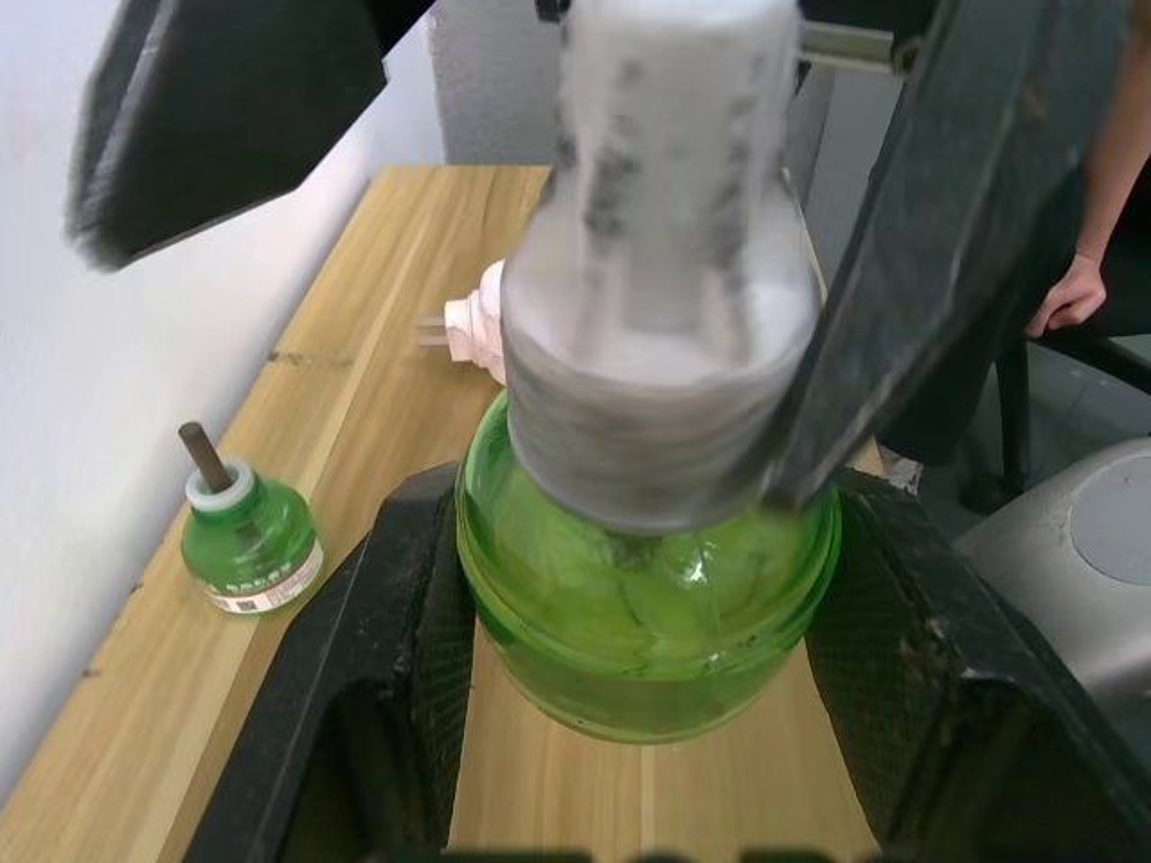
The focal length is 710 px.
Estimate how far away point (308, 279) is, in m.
0.409
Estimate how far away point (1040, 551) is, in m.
0.312
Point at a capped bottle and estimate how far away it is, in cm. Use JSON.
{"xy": [648, 612], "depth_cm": 6.5}
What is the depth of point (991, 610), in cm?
6.2
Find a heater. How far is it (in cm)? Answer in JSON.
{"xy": [470, 326], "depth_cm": 32.6}
